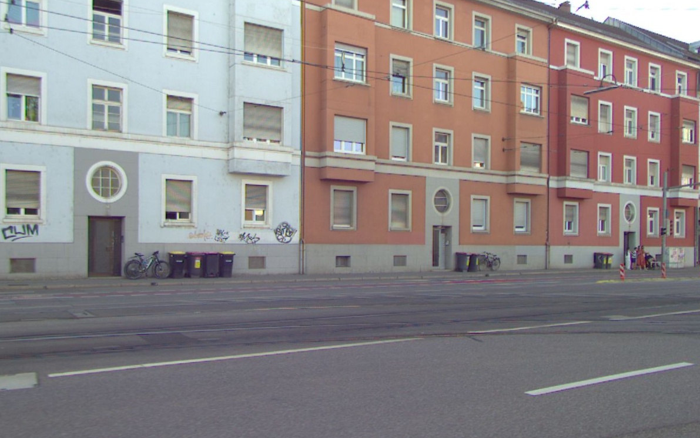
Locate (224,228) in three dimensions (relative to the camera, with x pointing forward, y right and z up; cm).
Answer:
(2495, -553, -42)

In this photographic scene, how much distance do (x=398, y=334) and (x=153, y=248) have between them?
1667cm

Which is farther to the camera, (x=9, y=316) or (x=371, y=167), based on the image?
(x=371, y=167)

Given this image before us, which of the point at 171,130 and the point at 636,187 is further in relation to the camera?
the point at 636,187

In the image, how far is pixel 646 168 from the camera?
149 feet

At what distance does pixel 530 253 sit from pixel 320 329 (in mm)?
30288

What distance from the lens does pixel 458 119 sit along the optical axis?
33.7m

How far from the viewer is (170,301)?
12.9 metres

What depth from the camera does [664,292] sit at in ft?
58.9

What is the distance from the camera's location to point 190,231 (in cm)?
2407

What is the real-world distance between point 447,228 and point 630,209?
59.2ft

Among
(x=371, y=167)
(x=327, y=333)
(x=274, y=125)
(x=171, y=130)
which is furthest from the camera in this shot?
(x=371, y=167)

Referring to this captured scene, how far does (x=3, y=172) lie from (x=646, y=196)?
42174 millimetres

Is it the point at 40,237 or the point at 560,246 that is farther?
the point at 560,246

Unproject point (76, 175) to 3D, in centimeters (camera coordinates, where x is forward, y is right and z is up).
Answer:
(2130, -1049, 162)

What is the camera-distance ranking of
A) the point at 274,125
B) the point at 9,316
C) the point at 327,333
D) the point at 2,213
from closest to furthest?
the point at 327,333
the point at 9,316
the point at 2,213
the point at 274,125

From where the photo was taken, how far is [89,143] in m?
21.6

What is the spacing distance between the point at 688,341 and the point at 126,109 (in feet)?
66.9

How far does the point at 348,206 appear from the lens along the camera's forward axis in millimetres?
29137

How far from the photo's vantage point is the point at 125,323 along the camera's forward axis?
942 cm

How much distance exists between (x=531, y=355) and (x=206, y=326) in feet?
16.2

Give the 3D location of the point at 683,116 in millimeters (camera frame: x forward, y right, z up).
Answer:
(46987, 25029, 7369)

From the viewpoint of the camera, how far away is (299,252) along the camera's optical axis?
27.1m
